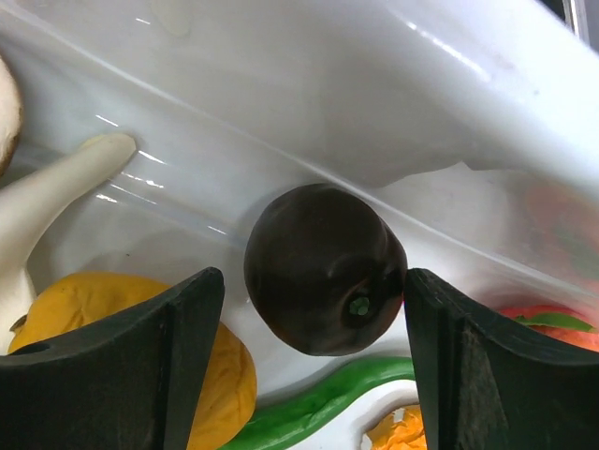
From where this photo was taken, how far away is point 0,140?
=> Roughly 5.2 in
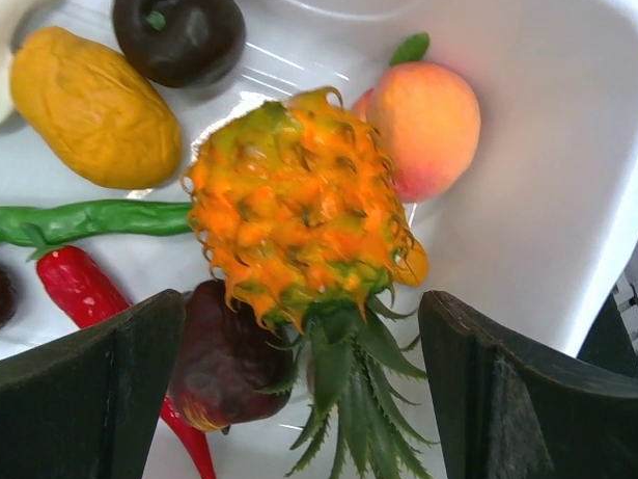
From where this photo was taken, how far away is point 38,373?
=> Roughly 3.1 in
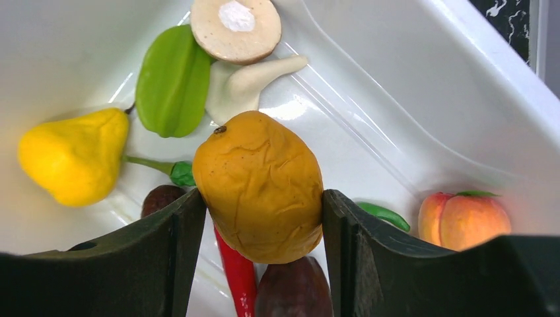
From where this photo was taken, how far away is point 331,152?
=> Roughly 11.4 in
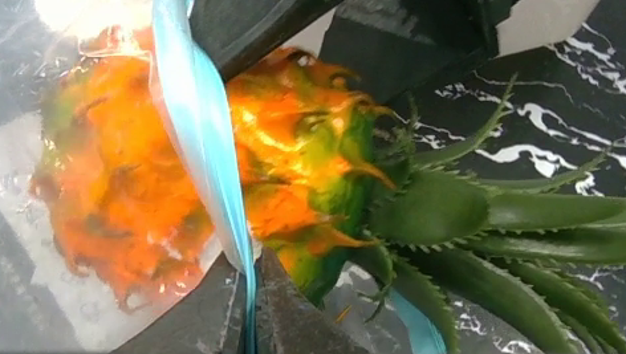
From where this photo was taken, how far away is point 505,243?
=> Roughly 6.4 in
